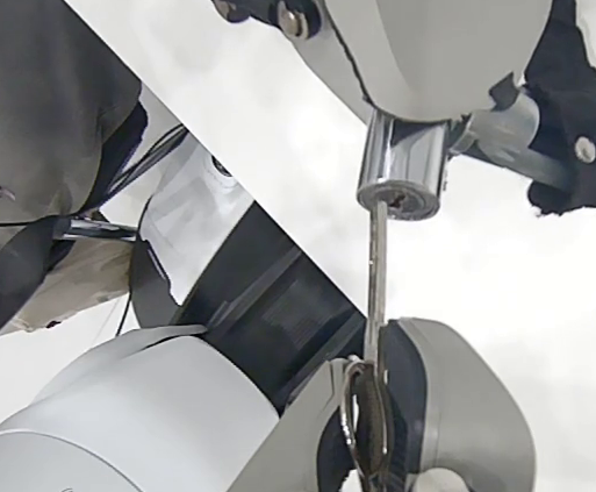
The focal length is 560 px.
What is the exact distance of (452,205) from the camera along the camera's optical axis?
381 mm

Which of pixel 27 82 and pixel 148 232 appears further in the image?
pixel 148 232

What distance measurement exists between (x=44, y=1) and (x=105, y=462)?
0.455 metres

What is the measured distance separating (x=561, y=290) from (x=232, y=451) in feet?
1.024

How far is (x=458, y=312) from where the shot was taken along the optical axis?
0.410 m

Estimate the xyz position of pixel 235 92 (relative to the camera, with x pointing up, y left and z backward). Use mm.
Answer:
(106, 45, -435)

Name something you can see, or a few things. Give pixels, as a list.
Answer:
- keyhole (393, 205)
- key (373, 283)

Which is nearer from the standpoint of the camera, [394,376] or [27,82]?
[394,376]

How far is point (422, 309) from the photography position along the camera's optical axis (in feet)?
1.394

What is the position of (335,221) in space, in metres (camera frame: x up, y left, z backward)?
(0.017, -0.025, -0.433)

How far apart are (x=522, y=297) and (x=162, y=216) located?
67.0 cm

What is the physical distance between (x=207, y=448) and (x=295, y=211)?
0.212 m

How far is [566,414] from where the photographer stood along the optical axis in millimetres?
392

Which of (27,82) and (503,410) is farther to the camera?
(27,82)

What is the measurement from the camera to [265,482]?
0.296 ft

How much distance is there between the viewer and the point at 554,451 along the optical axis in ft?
1.342

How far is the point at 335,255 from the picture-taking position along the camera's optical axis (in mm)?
446

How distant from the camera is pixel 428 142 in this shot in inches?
4.97
